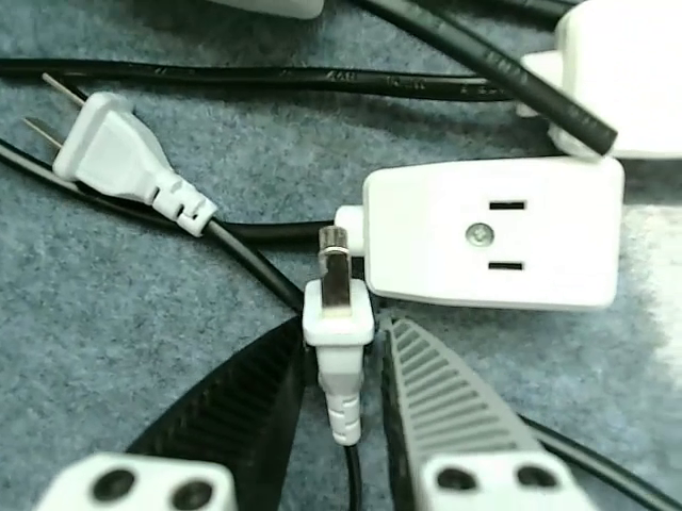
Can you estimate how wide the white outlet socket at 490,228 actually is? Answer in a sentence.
The white outlet socket at 490,228 measures 3.0 centimeters across.
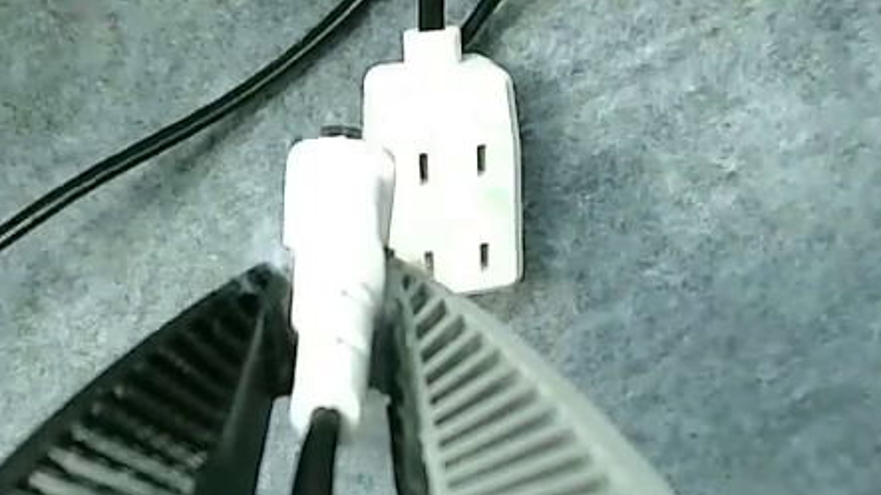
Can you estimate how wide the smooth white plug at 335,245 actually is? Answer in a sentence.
The smooth white plug at 335,245 measures 1.3 centimeters across.
